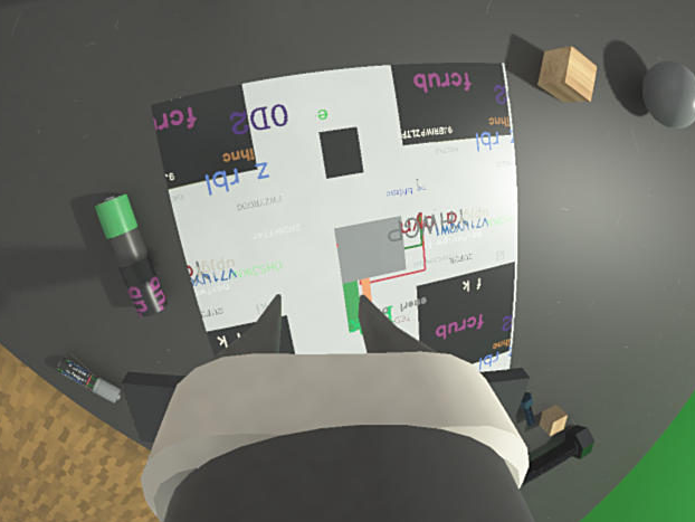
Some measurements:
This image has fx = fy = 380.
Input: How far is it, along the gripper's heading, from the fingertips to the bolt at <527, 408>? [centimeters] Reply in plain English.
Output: Looking down the gripper's axis, the fingertips are behind the bolt at <527, 408> by 7.3 cm.
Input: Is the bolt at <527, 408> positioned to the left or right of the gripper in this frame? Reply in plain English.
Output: Relative to the gripper, the bolt at <527, 408> is on the right.
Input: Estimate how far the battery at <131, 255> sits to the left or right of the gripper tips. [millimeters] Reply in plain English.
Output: Measured left/right from the fingertips, the battery at <131, 255> sits 95 mm left.
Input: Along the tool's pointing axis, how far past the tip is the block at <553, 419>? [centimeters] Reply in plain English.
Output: To be level with the block at <553, 419>, the gripper must still advance 7.0 cm.
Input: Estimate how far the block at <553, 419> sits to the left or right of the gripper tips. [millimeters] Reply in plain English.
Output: The sideways correction needed to align the end effector with the block at <553, 419> is 222 mm right.
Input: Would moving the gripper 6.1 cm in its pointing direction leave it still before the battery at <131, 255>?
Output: No
